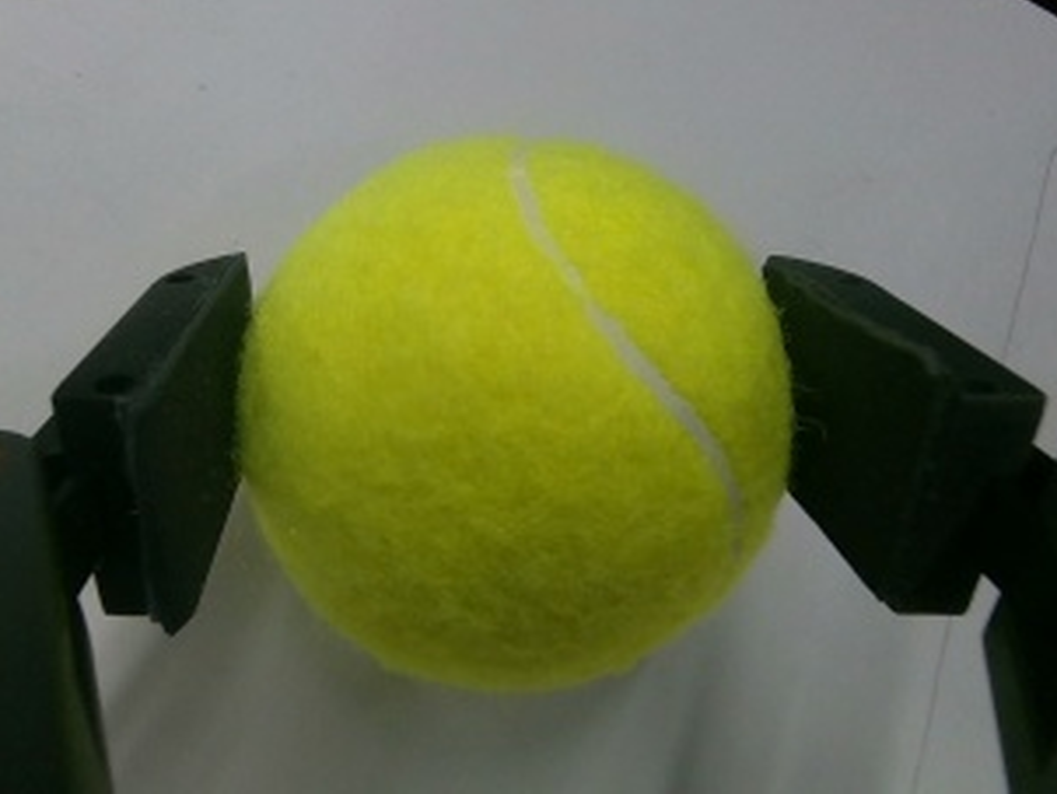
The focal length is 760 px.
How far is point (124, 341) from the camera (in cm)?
8.5
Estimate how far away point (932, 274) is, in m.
0.18
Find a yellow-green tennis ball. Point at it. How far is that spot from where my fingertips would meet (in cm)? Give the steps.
Where the fingertips would meet: at (487, 341), depth ≈ 10.8 cm
Yellow-green tennis ball: at (512, 400), depth ≈ 7.6 cm
Forward = object depth − fingertip depth = 7.6 − 10.8 = -3.2 cm
Right of the fingertips ≈ 0.1 cm
Down from the fingertips ≈ 0.7 cm
Total distance = √(forward² + right² + down²) = √((-3.2)² + 0.1² + 0.7²) = 3.3 cm
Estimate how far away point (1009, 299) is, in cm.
17.9
